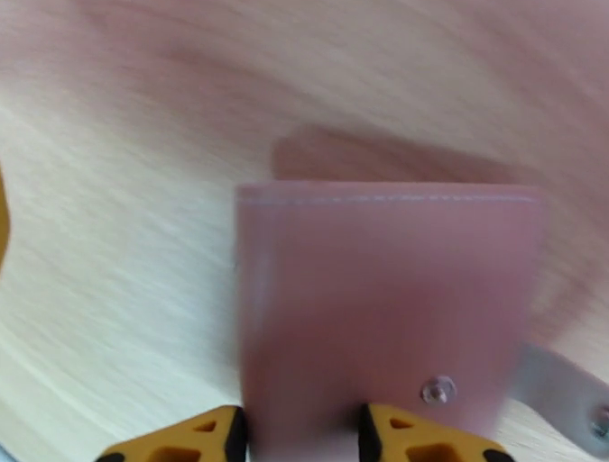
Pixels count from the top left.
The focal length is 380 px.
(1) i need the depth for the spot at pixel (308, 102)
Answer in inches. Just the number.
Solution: 3.6
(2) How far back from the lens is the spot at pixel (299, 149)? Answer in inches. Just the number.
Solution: 3.7
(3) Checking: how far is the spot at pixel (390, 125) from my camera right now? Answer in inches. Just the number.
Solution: 3.5
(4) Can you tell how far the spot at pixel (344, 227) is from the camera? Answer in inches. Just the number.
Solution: 3.2
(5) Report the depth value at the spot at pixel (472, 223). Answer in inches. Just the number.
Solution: 3.2
